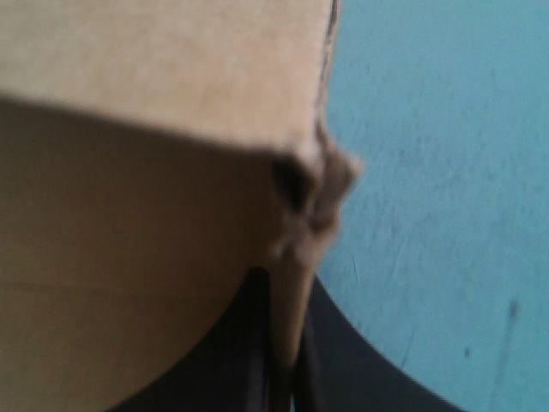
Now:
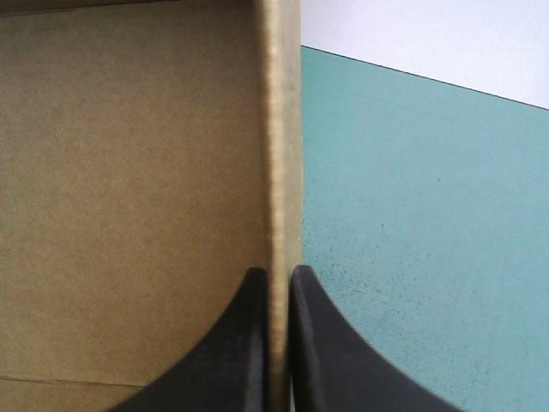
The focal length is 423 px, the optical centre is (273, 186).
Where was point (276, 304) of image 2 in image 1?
moved
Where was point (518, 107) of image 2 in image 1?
out of view
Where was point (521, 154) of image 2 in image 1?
out of view
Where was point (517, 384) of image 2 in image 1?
out of view
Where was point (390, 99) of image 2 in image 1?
out of view
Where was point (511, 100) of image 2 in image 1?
out of view
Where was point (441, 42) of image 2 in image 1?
out of view
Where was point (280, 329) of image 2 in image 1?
moved
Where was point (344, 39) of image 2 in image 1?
out of view
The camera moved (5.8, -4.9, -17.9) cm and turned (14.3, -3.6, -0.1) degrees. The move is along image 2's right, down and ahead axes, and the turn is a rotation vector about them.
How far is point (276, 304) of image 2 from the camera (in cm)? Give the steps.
Match in image 1: it moved, so can't triangulate
Depth ≈ 9.6 cm
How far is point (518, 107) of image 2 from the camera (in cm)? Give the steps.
Match in image 1: out of view, so can't triangulate
Depth ≈ 52.4 cm
